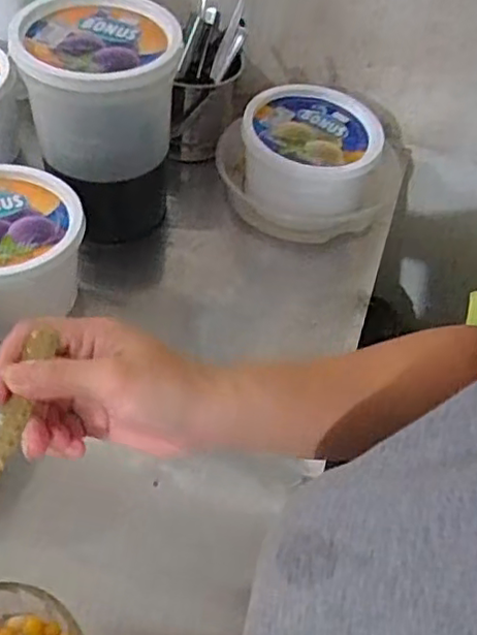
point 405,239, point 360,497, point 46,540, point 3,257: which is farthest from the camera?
point 405,239

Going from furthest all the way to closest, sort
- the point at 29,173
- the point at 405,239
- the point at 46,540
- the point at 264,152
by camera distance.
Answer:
the point at 405,239 → the point at 264,152 → the point at 29,173 → the point at 46,540

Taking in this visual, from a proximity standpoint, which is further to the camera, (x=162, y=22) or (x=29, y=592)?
(x=162, y=22)

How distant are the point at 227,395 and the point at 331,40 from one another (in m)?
0.758

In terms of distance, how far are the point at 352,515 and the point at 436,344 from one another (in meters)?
0.178

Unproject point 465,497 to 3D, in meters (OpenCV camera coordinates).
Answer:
(0.084, 0.066, 0.243)

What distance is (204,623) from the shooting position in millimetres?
566

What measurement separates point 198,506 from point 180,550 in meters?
0.042

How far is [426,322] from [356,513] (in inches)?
41.39

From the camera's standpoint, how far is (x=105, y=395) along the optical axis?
332 millimetres

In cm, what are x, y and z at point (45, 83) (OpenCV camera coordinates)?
(-18.8, -22.9, 64.5)

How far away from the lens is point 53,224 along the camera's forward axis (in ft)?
2.246

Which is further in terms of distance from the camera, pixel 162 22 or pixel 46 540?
pixel 162 22

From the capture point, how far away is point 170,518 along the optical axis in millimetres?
571

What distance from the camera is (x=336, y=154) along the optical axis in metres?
0.825

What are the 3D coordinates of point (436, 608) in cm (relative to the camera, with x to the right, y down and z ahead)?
(6.9, 10.2, 22.9)

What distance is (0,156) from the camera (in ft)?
2.923

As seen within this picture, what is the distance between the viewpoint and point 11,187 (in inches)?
28.15

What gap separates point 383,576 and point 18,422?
7.71 inches

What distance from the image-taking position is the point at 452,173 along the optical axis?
107.1 centimetres

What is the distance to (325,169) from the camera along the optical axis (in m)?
0.802

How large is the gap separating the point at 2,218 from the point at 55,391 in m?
0.408

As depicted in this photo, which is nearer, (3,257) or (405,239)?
(3,257)
